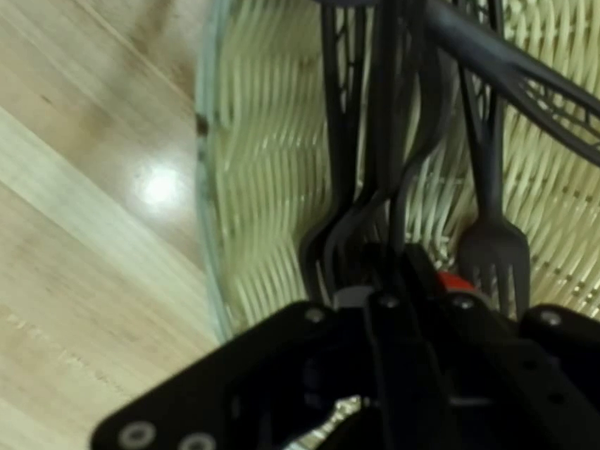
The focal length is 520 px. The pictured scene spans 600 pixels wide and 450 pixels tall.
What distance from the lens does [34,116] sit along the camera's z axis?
0.20m

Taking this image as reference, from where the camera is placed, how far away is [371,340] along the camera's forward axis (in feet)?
0.34

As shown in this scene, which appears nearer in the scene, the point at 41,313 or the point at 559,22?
the point at 559,22

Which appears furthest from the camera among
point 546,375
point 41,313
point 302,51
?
point 41,313

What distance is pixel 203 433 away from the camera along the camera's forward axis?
0.09m

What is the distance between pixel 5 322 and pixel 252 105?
0.16 metres

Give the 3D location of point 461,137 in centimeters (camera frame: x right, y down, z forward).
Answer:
(6.2, -3.3, 19.7)

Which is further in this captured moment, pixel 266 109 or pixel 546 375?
pixel 266 109

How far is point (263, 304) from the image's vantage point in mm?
194

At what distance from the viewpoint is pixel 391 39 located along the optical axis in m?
0.15

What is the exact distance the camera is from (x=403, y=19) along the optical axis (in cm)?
14.5

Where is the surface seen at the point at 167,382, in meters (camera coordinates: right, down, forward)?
(-0.024, 0.029, 0.096)

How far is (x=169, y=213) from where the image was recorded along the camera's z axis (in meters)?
0.21

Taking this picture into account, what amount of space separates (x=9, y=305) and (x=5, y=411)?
7.1 cm

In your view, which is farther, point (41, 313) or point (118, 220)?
point (41, 313)

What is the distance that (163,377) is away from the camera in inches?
10.07

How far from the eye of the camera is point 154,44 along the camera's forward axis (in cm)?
18.3

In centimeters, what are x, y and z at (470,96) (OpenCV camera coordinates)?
(5.9, -4.5, 17.9)

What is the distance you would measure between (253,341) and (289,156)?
103mm

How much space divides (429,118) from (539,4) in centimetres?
6.3

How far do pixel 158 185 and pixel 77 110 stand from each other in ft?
0.13

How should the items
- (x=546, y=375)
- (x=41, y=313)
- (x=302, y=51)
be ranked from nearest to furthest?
1. (x=546, y=375)
2. (x=302, y=51)
3. (x=41, y=313)

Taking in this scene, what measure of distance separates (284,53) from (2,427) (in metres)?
0.25
